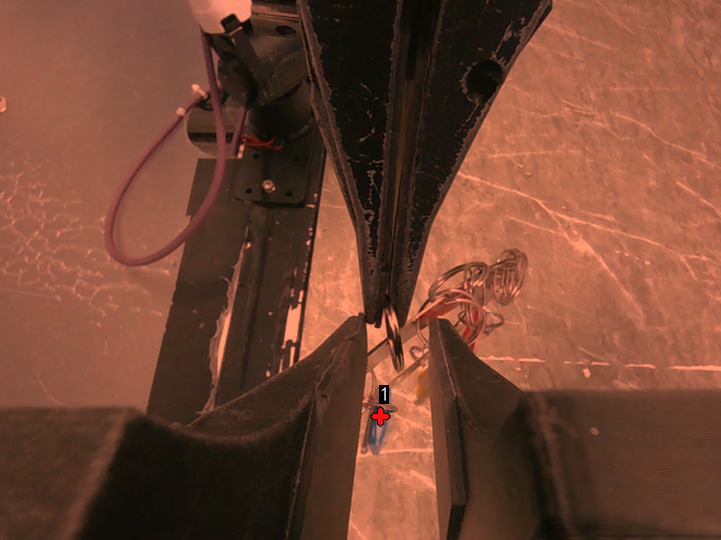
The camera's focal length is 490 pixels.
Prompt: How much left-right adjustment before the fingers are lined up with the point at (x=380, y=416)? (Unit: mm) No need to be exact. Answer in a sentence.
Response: To line the gripper up with the point at (x=380, y=416), it needs to move 26mm left.

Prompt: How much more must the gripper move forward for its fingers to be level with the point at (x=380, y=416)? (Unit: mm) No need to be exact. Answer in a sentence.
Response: The along-axis distance from the fingertips to the point at (x=380, y=416) works out to 87mm.

